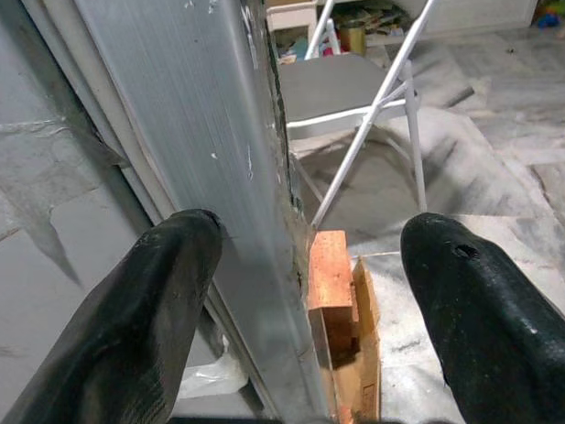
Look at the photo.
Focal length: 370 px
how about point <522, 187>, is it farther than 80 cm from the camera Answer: Yes.
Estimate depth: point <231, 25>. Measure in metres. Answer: Around 0.078 m.
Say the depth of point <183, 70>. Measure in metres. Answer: Around 0.079 m.
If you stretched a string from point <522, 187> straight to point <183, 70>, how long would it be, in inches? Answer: Around 44.7 in.
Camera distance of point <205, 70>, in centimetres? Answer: Around 8.0 cm.
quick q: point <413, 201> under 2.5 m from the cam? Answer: Yes.
